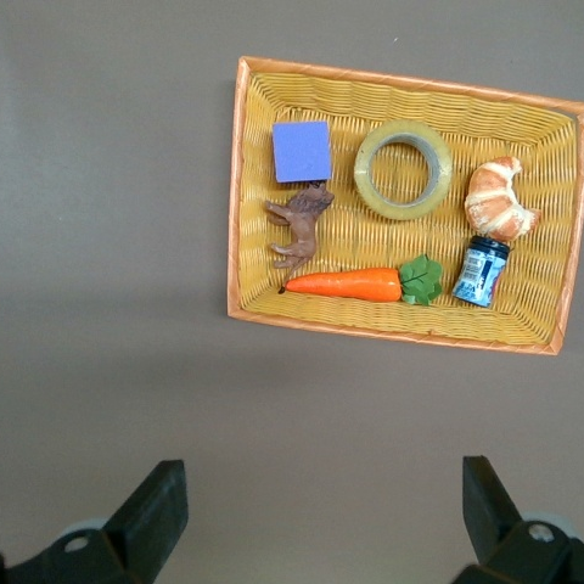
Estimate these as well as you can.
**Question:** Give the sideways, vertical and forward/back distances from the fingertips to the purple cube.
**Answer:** Left 1.8 inches, up 7.1 inches, forward 14.3 inches.

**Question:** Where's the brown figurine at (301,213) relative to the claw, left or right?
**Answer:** Left.

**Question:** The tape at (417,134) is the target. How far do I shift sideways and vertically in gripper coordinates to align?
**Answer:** Right 3.2 inches, up 7.6 inches.

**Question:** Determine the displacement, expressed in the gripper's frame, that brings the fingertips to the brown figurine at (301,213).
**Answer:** Left 2.0 inches, up 4.2 inches, forward 15.8 inches.

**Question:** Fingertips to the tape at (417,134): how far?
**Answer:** About 17.2 inches.

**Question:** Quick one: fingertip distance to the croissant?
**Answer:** About 17.4 inches.

